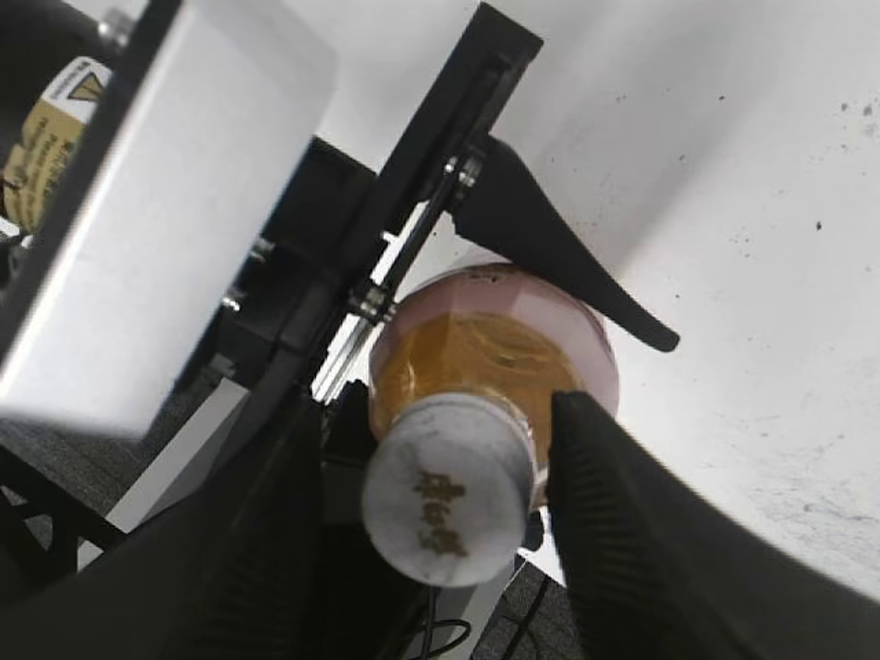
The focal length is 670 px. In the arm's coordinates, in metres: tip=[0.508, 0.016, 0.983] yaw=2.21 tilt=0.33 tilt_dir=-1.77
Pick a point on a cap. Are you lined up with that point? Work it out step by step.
Cap: at (447, 502)
Going straight down, the gripper lands at: (436, 445)
Error right in the image ≈ 0.003 m
Error up in the image ≈ -0.007 m
Image right, in the arm's axes = (cos(yaw), sin(yaw)) = (cos(2.21), sin(2.21)) = (-0.597, 0.803)
Image up, in the arm's axes = (-sin(yaw), cos(yaw)) = (-0.803, -0.597)
Move = error right * image right + error up * image up = 0.003 * (-0.597, 0.803) + (-0.007) * (-0.803, -0.597) = (0.004, 0.007) m
Goal = tip + move = (0.508, 0.016) + (0.004, 0.007) = (0.512, 0.023) m
Length of the move = sqrt(0.004^2 + 0.007^2) = 0.008 m
Lined up (within 0.02 m)? 0.008 < 0.02, so yes
